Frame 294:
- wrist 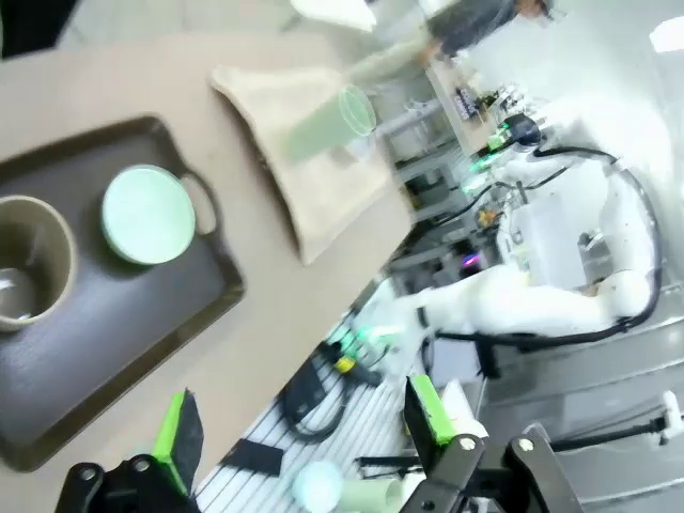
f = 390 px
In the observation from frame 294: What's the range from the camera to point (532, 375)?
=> About 3.48 m.
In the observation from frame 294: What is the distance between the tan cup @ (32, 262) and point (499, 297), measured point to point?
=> About 0.85 m.
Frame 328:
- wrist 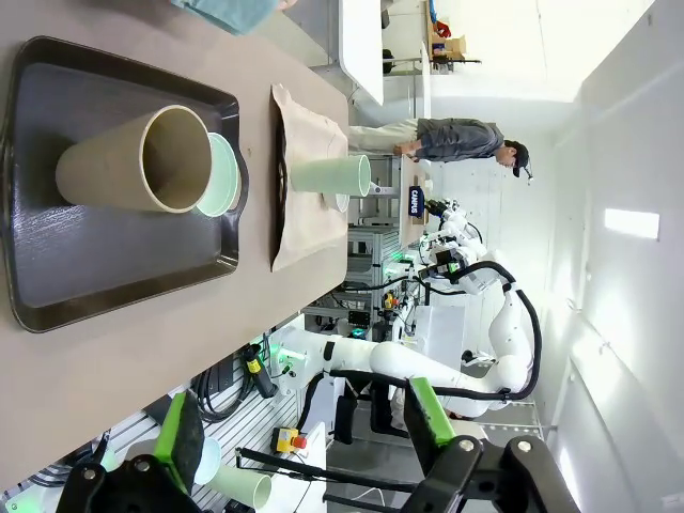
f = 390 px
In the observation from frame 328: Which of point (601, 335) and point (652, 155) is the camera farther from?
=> Point (601, 335).
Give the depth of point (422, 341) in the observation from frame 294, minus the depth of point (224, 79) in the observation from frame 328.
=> 0.43 m.
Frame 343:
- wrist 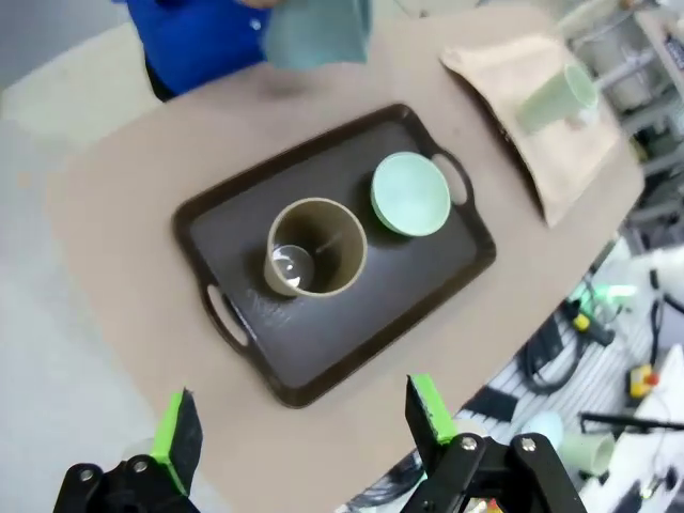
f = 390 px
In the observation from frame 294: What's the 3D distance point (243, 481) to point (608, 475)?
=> About 2.84 m.
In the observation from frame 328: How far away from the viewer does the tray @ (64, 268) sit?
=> About 0.34 m.
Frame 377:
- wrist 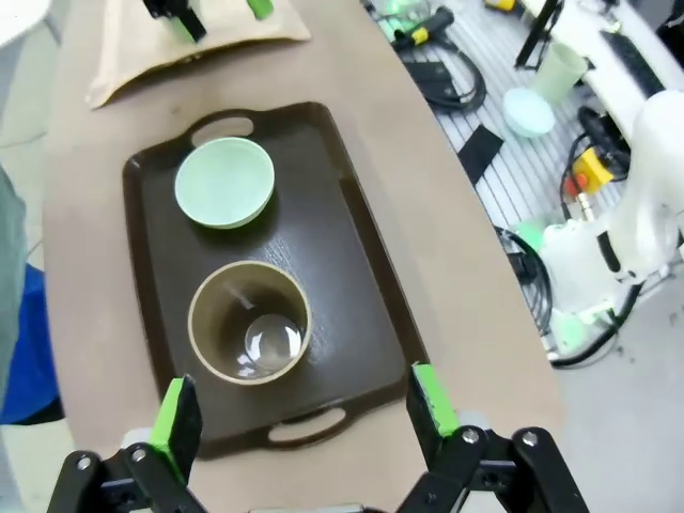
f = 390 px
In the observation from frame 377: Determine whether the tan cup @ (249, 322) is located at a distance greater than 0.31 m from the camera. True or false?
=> True.
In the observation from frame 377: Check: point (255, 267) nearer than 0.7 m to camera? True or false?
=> True.
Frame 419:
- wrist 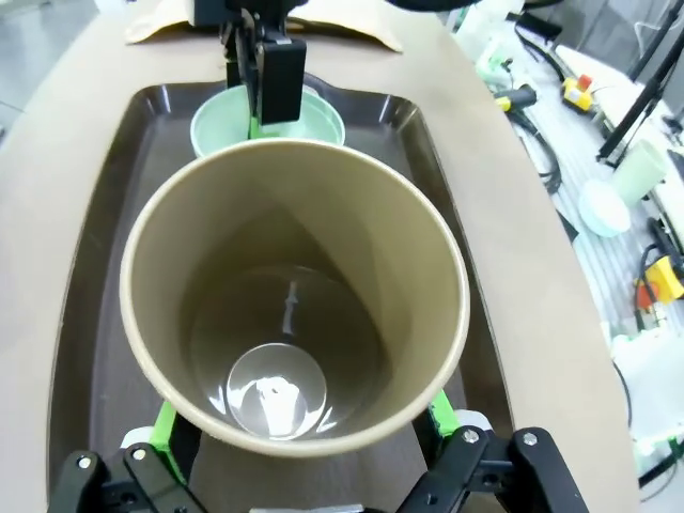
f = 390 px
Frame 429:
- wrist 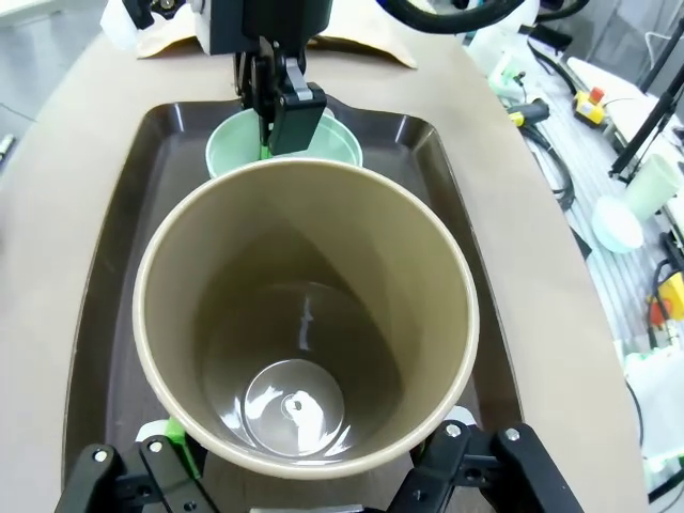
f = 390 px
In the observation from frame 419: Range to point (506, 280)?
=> About 0.31 m.
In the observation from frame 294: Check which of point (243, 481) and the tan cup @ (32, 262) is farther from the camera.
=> Point (243, 481).
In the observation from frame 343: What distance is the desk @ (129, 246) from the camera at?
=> About 0.44 m.
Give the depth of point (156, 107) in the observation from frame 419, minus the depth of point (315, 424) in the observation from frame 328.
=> -1.02 m.
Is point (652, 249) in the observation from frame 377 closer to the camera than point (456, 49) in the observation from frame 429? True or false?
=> True.
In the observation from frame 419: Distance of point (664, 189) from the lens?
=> About 0.63 m.
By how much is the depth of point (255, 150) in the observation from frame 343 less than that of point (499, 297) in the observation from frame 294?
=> 0.32 m.
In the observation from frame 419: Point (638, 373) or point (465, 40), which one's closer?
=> Point (638, 373).
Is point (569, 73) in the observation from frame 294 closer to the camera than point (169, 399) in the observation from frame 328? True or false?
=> False.
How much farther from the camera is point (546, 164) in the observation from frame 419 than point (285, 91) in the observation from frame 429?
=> 0.44 m.
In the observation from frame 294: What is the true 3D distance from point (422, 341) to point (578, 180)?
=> About 4.16 m.
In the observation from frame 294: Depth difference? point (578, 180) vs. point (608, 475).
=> About 1.91 m.
